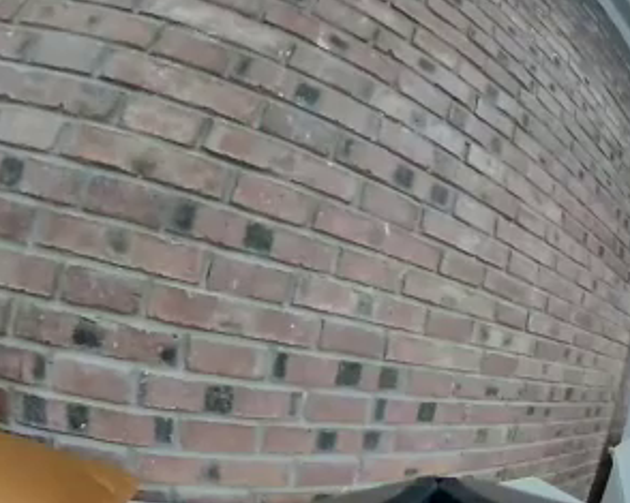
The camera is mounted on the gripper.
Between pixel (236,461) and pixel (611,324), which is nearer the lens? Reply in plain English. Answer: Pixel (236,461) is nearer the lens.
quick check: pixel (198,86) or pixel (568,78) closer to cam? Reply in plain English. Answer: That's pixel (198,86).
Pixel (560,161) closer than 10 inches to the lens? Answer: no
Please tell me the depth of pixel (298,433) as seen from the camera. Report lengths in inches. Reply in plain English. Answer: Roughly 19 inches.
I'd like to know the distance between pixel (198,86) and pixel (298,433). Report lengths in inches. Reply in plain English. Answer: The distance is about 21 inches.
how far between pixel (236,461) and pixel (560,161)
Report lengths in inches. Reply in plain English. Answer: It's about 39 inches.
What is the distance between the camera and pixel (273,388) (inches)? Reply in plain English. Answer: Maybe 19 inches.
